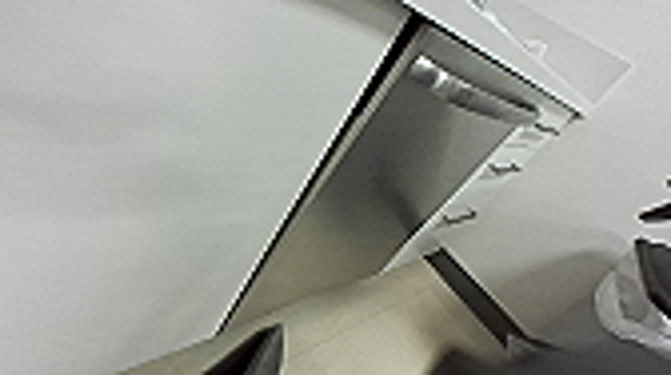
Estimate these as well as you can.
The camera sees the point at (277,341) at a depth of 106 millimeters.
Comparing how far the point at (629,129) and the point at (545,245) are from the camera, the nearer is the point at (629,129).
Along the camera's viewing axis, the point at (385,69) is 480 millimeters out.
